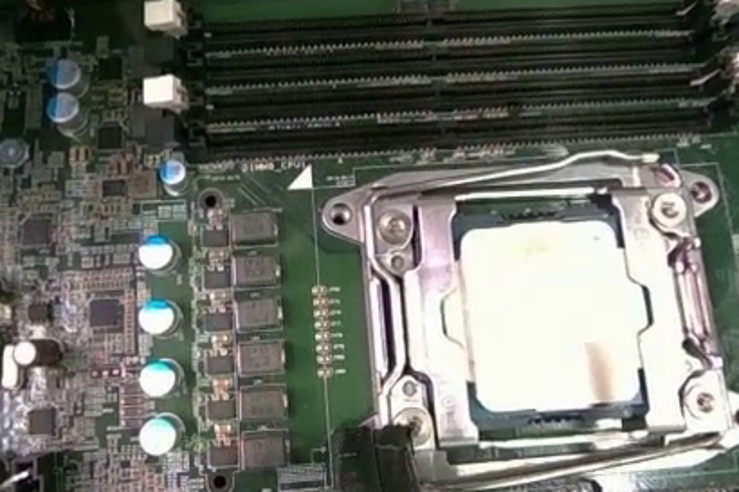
Q1. What's the distance to the cpu at pixel column 554, row 319 from the camera position in centimetres? Number only.
A1. 16.9

Q2. narrower than 2 cm, the cpu at pixel column 554, row 319?
A2. no

Q3. If I drew a straight line from the cpu at pixel column 554, row 319 to the green motherboard at pixel column 83, row 262, how long would it be in centimetres? Number only.
A3. 11.5

